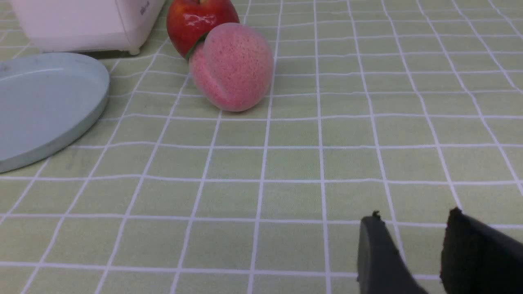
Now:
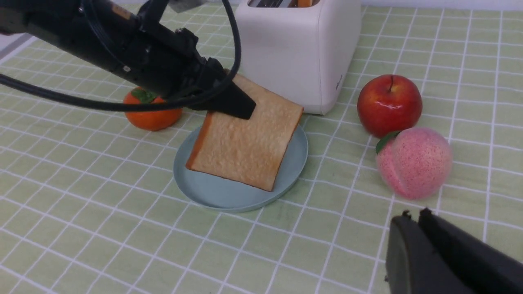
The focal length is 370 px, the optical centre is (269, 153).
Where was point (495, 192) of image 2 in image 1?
[325, 92]
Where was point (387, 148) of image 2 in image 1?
[198, 52]
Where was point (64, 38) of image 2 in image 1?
moved
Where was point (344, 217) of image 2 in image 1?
[160, 145]
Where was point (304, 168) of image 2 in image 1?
[108, 107]
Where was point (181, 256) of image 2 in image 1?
out of view
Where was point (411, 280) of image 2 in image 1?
on the gripper
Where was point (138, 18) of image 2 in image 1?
moved
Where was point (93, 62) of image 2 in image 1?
moved
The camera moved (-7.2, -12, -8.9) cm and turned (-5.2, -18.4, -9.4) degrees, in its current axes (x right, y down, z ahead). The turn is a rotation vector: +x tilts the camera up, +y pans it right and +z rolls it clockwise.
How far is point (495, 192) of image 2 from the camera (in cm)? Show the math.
In image 1: (325, 92)
Lens distortion: small
Without the rotation = (325, 92) rotated by (5.2, 18.4, 9.4) degrees = (474, 70)
Shift in y = 70 - 192 = -122 px
Pixels from centre = 70 - 153 = -83 px
Depth = (focal length * move down - pixels from centre * move ahead) / shift = (370 * (-12) - (-83) * (-8.9)) / (-122) = (-4440 - 738.7) / (-122) = -5178.7 / (-122) = 42.4 cm
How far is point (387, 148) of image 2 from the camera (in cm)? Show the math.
In image 1: (198, 52)
Lens distortion: small
Without the rotation = (198, 52) rotated by (5.2, 18.4, 9.4) degrees = (338, 14)
Shift in y = 14 - 148 = -134 px
Pixels from centre = 14 - 153 = -139 px
Depth = (focal length * move down - pixels from centre * move ahead) / shift = (370 * (-12) - (-139) * (-8.9)) / (-134) = (-4440 - 1237.1) / (-134) = -5677.1 / (-134) = 42.4 cm
